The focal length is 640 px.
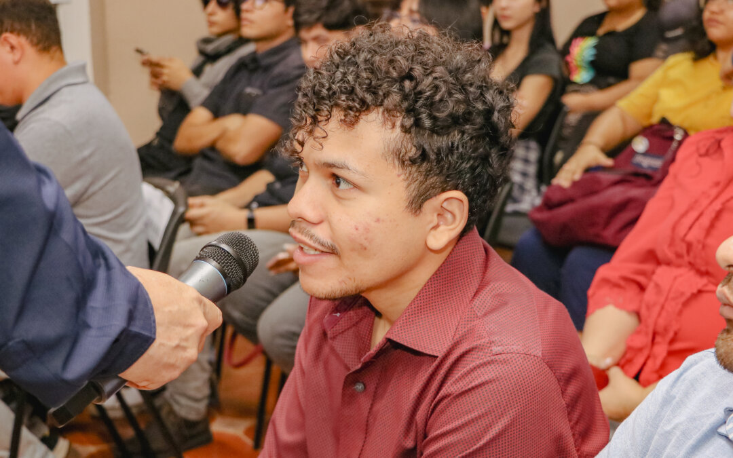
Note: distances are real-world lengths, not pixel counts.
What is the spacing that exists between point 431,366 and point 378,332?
0.26 metres

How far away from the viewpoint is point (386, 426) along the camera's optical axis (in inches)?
43.1

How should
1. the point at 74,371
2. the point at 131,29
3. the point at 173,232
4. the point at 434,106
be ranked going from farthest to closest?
the point at 131,29
the point at 173,232
the point at 434,106
the point at 74,371

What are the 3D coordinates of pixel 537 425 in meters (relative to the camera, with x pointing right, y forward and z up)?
(0.26, 0.97, -0.30)

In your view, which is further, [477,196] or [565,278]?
[565,278]

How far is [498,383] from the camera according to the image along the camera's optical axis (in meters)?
0.97

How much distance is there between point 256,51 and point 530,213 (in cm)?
161

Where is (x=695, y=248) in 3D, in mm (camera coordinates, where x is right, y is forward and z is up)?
(834, 1629, -50)

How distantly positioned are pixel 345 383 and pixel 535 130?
195cm

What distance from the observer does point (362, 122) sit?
1.10 metres

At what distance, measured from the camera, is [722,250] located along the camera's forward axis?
0.92 meters

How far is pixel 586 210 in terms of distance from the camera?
207cm

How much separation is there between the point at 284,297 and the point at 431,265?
114 centimetres

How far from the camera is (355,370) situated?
44.3 inches

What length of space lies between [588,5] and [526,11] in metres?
1.15

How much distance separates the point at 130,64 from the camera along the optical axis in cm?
459

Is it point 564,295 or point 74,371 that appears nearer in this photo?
point 74,371

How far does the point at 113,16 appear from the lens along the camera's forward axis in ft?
14.7

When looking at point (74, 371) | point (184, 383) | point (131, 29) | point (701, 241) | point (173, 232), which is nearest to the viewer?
point (74, 371)

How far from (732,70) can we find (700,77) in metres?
0.23

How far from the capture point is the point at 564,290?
2.08 m

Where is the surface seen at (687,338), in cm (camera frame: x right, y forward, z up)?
(80, 160, -27)

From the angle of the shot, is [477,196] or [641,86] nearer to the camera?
[477,196]
